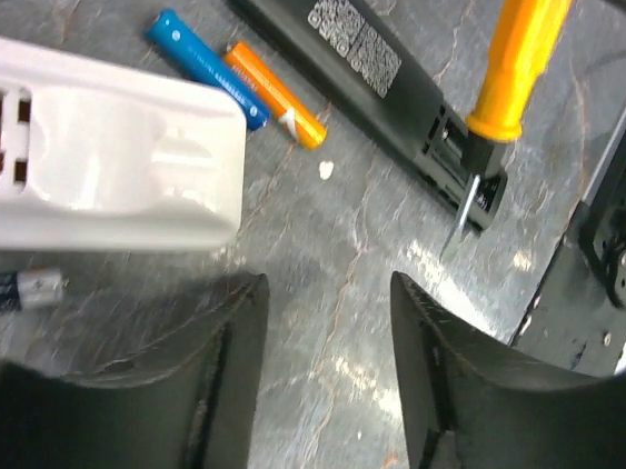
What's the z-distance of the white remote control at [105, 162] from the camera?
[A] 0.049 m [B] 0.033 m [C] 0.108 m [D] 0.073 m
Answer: C
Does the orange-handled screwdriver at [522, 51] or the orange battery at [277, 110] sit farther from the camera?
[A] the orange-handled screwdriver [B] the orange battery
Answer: B
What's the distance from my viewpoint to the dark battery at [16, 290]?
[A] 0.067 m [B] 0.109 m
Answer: B
